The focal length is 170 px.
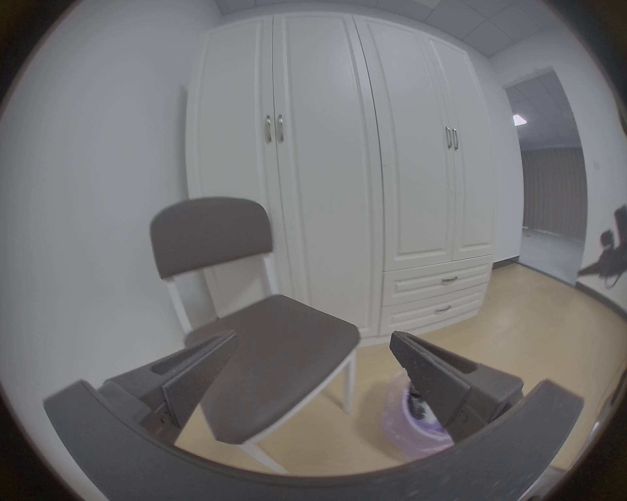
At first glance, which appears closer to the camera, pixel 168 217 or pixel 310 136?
pixel 168 217

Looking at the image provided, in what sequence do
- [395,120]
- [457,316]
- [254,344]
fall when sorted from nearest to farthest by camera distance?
[254,344]
[395,120]
[457,316]

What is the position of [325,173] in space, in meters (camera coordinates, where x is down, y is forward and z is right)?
(-0.294, 0.599, 0.047)

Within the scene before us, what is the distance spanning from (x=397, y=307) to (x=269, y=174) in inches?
32.56

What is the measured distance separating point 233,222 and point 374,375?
0.865 meters

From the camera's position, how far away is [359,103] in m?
0.527

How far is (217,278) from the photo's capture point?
68.2 cm

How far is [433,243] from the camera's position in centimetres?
68.6

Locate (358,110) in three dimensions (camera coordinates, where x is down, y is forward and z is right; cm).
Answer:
(-55.8, 53.5, 17.7)

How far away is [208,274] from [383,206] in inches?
31.48

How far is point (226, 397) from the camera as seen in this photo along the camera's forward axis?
224 mm

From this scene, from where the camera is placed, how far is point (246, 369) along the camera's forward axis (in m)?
0.295

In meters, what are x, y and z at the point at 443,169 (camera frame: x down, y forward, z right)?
(-0.370, 0.602, 0.594)

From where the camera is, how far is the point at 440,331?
814 mm

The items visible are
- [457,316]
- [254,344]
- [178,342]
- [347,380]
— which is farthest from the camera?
[457,316]

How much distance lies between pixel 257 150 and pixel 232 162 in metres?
0.107

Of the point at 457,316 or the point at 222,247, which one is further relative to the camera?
the point at 457,316

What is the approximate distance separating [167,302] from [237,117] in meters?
0.870

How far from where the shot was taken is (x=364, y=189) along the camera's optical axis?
62.0cm

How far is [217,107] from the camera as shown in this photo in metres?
0.503

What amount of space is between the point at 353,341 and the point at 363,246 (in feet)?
1.323

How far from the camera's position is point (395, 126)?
0.554m
